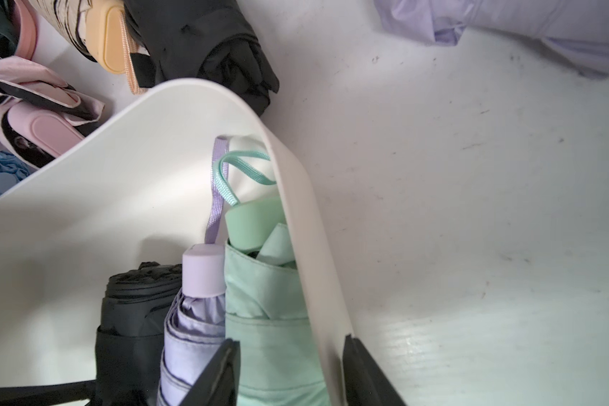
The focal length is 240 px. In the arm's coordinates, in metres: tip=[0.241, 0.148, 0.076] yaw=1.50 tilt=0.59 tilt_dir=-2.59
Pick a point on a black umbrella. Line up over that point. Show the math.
Black umbrella: at (197, 36)
Spot straight below the gripper: (296, 341)
Error right in the picture ≈ -0.059 m
Error up in the picture ≈ 0.138 m
Picture right, in the arm's axes = (cos(yaw), sin(yaw)) = (cos(1.50), sin(1.50)) = (0.071, 0.997)
Picture up, in the arm's axes = (-sin(yaw), cos(yaw)) = (-0.997, 0.071)
Move = error right × picture right + error up × picture up = -0.059 × (0.071, 0.997) + 0.138 × (-0.997, 0.071) = (-0.142, -0.049) m
Goal = tip + move = (0.241, 0.148) + (-0.142, -0.049) = (0.099, 0.099) m
Distance to move = √((-0.142)² + (-0.049)²) = 0.150 m
Already lined up (within 0.02 m)? 0.150 ≥ 0.02, so no
